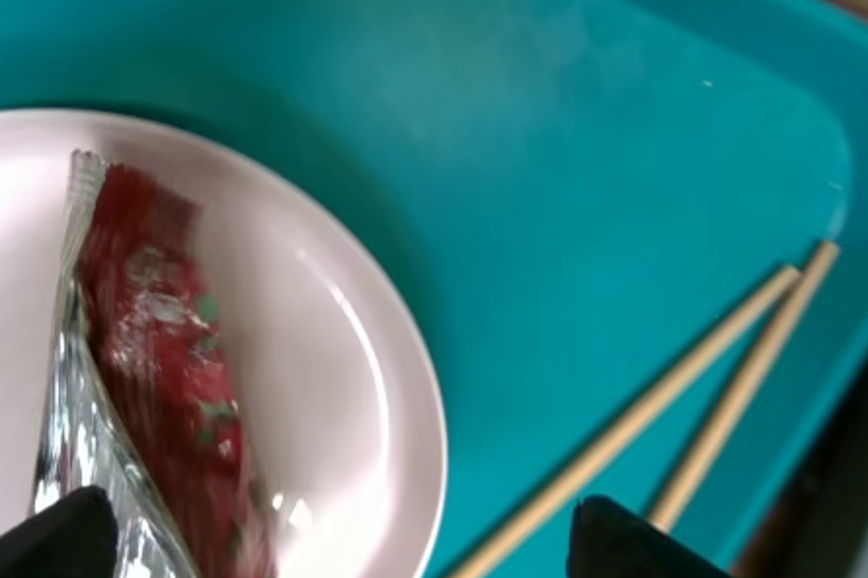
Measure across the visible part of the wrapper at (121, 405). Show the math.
True size ≈ 4.0 cm
Opposite edges: (46, 414), (230, 392)
Size in the image = √((230 − 46)² + (414 − 392)²) = 185 px
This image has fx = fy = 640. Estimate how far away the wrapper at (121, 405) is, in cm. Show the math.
Depth = focal length × true size ÷ size in the image = 640 × 4.0 ÷ 185 = 13.8 cm
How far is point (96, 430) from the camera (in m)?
0.130
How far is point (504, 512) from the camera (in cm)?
19.9
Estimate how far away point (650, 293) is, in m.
0.182
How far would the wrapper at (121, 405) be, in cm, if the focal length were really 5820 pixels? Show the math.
Depth = focal length × true size ÷ size in the image = 5820 × 4.0 ÷ 185 = 125.8 cm
